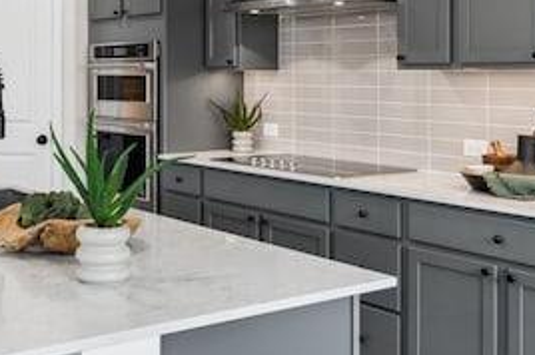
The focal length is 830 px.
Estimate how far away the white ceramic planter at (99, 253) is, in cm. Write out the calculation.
Endpoints: (103, 227), (103, 284)
True size ≈ 12.4 cm
Apparent size = 284 − 227 = 57 px
Distance from the camera = focal length × true size / apparent size = 830 × 12.4 / 57 = 180.6 cm
